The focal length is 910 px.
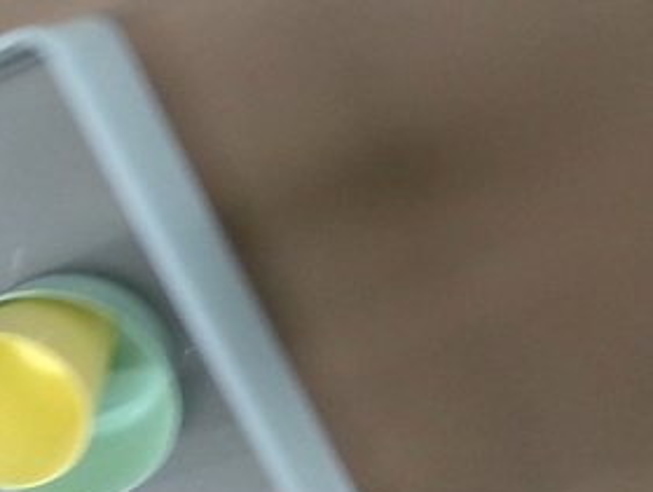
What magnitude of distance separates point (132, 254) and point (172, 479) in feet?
0.458

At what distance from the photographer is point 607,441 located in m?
0.504

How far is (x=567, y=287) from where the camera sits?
1.526 feet

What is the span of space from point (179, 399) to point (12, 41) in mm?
226

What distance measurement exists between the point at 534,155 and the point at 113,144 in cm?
20.5

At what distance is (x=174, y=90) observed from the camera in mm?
428

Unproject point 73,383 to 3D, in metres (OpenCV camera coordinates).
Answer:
(-0.107, 0.057, 0.389)

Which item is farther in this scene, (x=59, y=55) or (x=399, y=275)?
(x=399, y=275)

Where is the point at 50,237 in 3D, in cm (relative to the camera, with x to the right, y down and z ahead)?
(-13.9, -0.5, 46.1)

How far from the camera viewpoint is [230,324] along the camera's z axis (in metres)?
0.409

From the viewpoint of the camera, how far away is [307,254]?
1.518 ft

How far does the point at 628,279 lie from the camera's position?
1.518ft

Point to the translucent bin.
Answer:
(218,258)

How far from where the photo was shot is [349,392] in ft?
1.629

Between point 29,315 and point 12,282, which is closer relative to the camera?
point 29,315

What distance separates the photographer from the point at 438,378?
49.1cm

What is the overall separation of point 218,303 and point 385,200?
0.335ft
